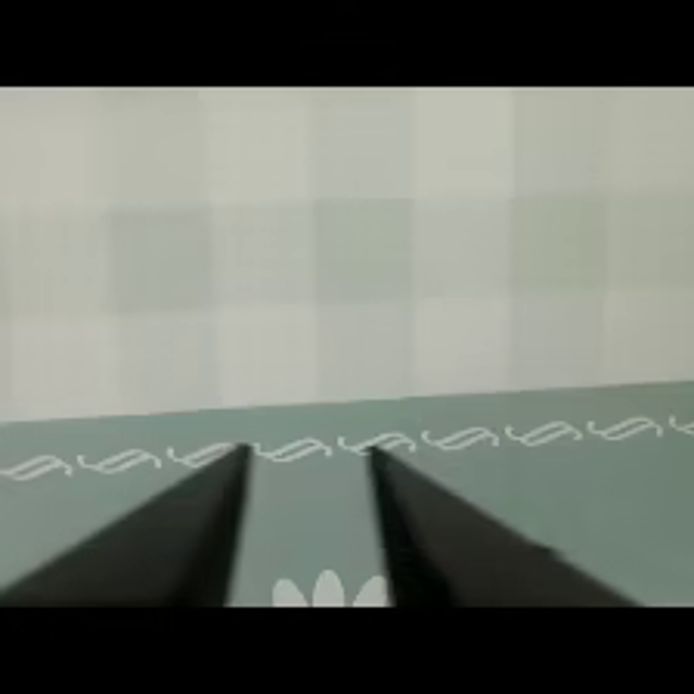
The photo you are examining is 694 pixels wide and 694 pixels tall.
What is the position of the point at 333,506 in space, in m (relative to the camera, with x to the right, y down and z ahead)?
(0.004, 0.062, 0.310)

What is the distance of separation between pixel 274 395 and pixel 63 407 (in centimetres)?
8.4

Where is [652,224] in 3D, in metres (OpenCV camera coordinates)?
(0.132, -0.054, 0.298)

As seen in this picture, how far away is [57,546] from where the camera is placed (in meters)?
0.305

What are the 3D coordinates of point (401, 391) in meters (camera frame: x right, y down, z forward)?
(0.032, 0.013, 0.304)

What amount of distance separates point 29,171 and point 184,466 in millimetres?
129

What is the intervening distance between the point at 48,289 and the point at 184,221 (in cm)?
5.9

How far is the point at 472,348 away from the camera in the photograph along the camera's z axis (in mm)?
303

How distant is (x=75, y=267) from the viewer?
0.288 meters

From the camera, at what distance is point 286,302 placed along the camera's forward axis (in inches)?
11.61

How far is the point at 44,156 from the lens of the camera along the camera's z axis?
0.279 meters

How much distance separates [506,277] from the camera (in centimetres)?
29.9

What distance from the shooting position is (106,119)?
0.911 ft

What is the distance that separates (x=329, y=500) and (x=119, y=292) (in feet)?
0.393

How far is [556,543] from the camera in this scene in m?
0.320

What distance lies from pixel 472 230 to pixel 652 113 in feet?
0.272

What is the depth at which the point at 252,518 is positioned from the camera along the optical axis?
0.309 m

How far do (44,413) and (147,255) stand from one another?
7.6 cm
